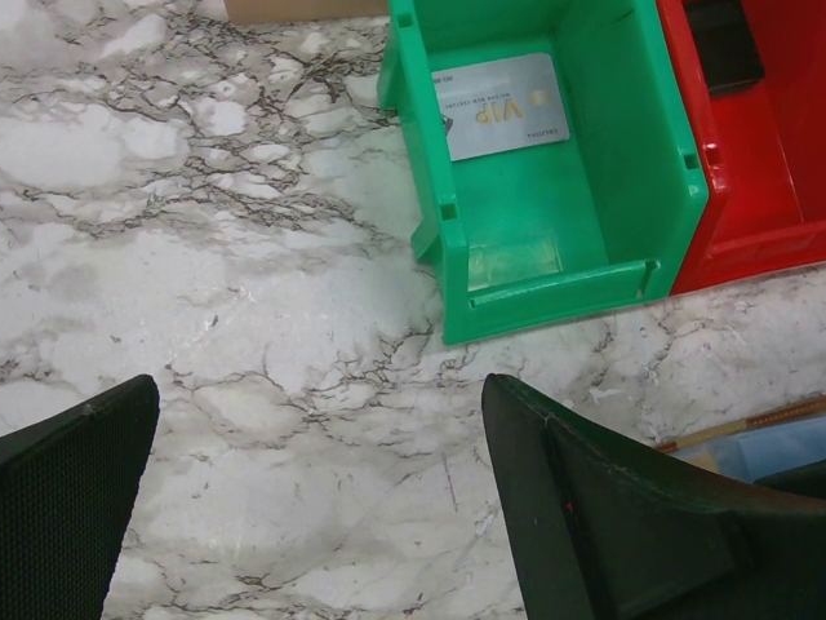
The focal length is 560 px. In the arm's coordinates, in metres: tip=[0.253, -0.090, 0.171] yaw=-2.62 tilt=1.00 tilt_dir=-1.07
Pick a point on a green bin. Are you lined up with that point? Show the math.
Green bin: pixel (553, 238)
Going straight down, the gripper lands at: (323, 388)
Gap right in the image ≈ 0.130 m
Gap up in the image ≈ 0.083 m
Image right, in the arm's axes = (cos(yaw), sin(yaw)) = (cos(-2.62), sin(-2.62)) = (-0.867, -0.498)
Image up, in the arm's axes = (-sin(yaw), cos(yaw)) = (0.498, -0.867)
Move = gap right × image right + gap up × image up = 0.130 × (-0.867, -0.498) + 0.083 × (0.498, -0.867) = (-0.071, -0.137) m
Goal = tip + move = (0.253, -0.090) + (-0.071, -0.137) = (0.182, -0.227) m
Distance to move = √((-0.071)² + (-0.137)²) = 0.154 m
Lined up (within 0.02 m)? 0.154 ≥ 0.02, so no
